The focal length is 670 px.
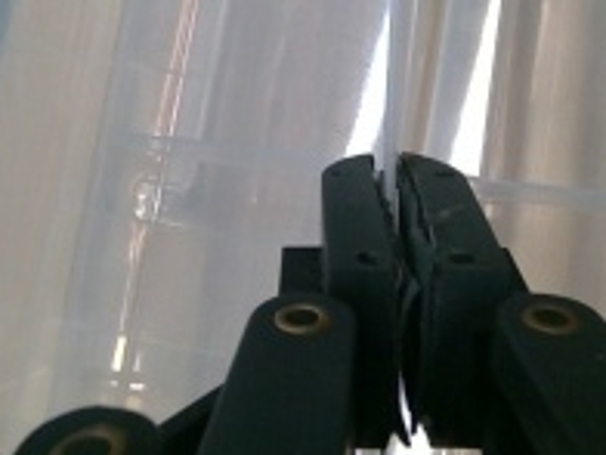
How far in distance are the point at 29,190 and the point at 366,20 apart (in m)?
0.205

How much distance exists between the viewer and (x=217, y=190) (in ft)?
1.076

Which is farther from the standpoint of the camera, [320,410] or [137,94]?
[137,94]

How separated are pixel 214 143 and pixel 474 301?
0.262 meters

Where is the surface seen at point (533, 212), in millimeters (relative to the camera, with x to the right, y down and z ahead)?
(94, -7, 273)

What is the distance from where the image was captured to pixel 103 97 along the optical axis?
35.6 centimetres

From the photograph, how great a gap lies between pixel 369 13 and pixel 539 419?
26.7 centimetres

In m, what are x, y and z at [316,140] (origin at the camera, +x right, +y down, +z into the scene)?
(0.007, -0.041, 0.310)

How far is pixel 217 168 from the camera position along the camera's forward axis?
32.9cm

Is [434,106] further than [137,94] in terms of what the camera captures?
No

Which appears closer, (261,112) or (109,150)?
(261,112)

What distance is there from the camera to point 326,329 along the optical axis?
0.074 meters

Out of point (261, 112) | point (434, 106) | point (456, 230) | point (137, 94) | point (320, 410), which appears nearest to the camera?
point (320, 410)

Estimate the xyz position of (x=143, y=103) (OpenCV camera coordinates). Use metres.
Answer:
(-0.083, -0.065, 0.347)

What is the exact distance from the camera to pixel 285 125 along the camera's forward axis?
316 millimetres

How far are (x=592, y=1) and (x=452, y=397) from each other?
0.239 m

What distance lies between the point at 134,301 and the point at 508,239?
0.183 metres

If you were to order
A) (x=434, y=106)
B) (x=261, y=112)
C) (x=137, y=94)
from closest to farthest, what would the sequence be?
(x=434, y=106), (x=261, y=112), (x=137, y=94)

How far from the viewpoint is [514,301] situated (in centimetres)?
7.6

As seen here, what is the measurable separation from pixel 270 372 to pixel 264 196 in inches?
9.98

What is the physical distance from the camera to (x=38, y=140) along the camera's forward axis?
37.0 cm

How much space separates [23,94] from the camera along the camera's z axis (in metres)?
0.376

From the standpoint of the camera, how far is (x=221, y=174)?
327 millimetres
